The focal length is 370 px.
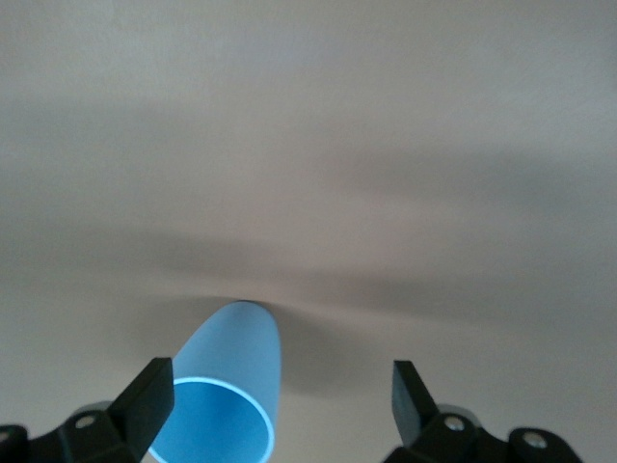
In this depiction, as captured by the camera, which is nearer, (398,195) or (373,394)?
(398,195)

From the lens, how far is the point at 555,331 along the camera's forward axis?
29.2 cm

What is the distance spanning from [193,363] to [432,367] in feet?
0.647

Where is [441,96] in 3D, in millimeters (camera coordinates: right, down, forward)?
(84, -88, 240)

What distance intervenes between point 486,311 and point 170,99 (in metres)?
0.279

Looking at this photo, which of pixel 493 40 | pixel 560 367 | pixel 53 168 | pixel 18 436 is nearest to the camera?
pixel 18 436

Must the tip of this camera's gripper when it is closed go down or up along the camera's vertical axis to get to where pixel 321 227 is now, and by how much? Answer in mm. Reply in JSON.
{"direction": "up", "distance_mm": 64}

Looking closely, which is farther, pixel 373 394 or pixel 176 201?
pixel 373 394

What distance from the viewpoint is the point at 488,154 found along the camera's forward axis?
250 mm

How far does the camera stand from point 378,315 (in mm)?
297

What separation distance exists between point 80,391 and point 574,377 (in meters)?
0.432

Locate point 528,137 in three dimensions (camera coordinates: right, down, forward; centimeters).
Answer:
(14.4, -6.3, 24.5)

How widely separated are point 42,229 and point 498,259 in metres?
0.349

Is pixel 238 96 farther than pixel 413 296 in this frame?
No

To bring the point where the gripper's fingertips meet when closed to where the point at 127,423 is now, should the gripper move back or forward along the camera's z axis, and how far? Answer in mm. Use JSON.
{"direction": "back", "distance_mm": 50}

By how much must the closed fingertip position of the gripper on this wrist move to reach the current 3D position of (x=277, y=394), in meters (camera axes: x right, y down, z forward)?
(-0.011, 0.043, 0.072)

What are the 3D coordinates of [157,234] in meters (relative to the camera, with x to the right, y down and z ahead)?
(-0.117, 0.001, 0.284)

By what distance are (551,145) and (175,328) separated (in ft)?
1.029

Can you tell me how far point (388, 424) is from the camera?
333mm

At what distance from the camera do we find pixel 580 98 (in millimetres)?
235

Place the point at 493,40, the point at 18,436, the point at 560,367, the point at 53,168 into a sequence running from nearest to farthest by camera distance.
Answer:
1. the point at 18,436
2. the point at 493,40
3. the point at 53,168
4. the point at 560,367

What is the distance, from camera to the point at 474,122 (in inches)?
9.59

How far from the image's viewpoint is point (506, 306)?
0.287 m

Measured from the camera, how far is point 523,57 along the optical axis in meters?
0.229

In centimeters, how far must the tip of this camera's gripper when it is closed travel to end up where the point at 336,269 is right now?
12.9

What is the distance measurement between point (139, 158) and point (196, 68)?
7.6cm

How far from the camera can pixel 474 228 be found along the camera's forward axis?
0.268 metres
